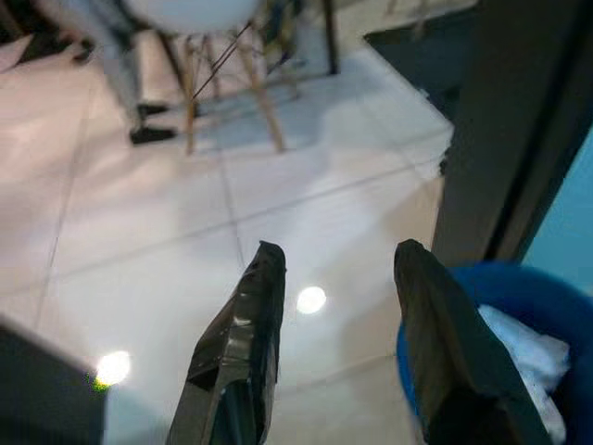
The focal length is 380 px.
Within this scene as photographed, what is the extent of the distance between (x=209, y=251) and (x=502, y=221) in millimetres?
725

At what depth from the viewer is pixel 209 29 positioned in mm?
1016

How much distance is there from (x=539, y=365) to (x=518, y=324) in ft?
0.213

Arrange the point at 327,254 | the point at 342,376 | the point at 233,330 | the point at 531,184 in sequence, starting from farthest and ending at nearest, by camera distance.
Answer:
the point at 327,254 → the point at 342,376 → the point at 531,184 → the point at 233,330

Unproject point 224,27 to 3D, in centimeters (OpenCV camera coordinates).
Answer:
(-20.9, -53.1, 102.7)

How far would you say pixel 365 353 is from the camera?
2.628 feet

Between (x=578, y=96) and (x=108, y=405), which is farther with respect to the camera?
(x=108, y=405)

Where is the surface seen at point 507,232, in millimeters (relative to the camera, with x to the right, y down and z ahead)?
(308, 15, 562)

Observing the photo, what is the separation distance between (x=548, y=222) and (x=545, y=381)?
25.2 cm

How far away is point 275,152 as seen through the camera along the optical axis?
1.263 m

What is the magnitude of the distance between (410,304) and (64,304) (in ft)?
3.644

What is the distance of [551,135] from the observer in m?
0.422

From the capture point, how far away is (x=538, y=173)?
0.460 m

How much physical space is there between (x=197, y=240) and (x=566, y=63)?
906 millimetres

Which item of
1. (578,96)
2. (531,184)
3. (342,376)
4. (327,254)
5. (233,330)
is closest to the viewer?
(233,330)

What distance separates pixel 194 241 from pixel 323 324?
443 mm

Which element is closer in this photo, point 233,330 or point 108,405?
point 233,330

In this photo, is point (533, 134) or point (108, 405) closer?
point (533, 134)

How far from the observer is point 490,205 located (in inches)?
22.25

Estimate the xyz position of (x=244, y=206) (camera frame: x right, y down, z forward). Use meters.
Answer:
(-0.168, -0.046, 1.121)

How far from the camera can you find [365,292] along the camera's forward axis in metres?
0.889

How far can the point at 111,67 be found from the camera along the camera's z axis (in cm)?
124.0

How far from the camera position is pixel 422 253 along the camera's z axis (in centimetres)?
8.9
